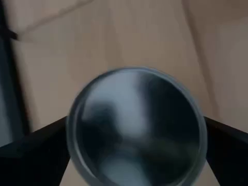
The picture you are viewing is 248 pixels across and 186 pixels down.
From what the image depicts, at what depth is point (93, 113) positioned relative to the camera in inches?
3.16

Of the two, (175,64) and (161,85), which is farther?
(175,64)

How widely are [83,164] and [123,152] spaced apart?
0.020 meters

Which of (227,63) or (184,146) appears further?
(227,63)

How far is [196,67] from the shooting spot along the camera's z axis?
151mm

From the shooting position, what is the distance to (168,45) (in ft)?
0.515

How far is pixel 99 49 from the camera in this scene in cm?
17.7

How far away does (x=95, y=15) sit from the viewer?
0.176 m

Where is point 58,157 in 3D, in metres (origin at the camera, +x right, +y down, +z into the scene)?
(-0.031, 0.031, 0.079)

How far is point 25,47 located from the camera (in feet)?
0.759

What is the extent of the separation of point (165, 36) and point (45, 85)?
0.147 m

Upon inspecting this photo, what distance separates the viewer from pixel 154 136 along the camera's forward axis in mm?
76

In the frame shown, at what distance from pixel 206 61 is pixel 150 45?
2.96 inches

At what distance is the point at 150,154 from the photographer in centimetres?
7.6

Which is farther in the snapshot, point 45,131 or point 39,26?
point 39,26

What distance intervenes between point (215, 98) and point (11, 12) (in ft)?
1.037

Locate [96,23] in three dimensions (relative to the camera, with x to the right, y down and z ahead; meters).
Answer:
(-0.029, -0.073, 0.177)
